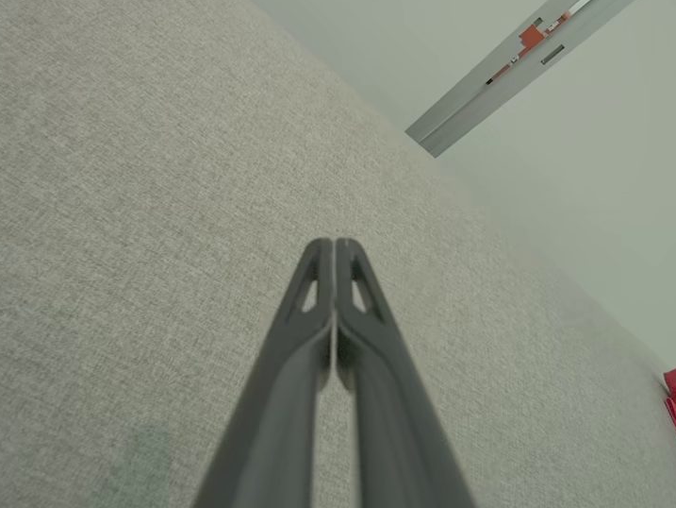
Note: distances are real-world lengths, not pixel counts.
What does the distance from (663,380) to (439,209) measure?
0.403 metres

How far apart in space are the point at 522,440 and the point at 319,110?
0.258 metres

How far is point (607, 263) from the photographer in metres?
0.892

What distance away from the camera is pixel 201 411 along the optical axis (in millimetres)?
172

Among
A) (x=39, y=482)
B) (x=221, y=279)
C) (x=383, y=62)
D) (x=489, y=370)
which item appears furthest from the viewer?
(x=383, y=62)

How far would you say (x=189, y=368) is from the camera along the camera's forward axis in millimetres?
175

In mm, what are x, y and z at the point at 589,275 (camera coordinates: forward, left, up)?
(917, -492, -40)

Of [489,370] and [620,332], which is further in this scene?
[620,332]

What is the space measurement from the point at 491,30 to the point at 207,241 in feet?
1.983

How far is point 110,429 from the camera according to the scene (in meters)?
0.151

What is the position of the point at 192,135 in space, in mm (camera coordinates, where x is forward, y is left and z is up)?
(234, 76, 62)

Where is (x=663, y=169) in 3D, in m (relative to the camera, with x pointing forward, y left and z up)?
(0.746, -0.525, 0.137)

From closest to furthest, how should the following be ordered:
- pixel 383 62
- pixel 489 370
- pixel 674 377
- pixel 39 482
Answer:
pixel 39 482 < pixel 489 370 < pixel 674 377 < pixel 383 62

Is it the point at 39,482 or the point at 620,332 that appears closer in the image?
the point at 39,482

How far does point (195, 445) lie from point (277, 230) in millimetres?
110

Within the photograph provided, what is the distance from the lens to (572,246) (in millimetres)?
876

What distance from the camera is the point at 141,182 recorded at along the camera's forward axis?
0.655ft

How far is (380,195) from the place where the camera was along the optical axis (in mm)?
325

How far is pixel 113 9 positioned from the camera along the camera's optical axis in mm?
248

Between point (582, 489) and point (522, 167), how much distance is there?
0.584 m

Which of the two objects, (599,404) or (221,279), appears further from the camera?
(599,404)

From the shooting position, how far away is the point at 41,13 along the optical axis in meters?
0.213
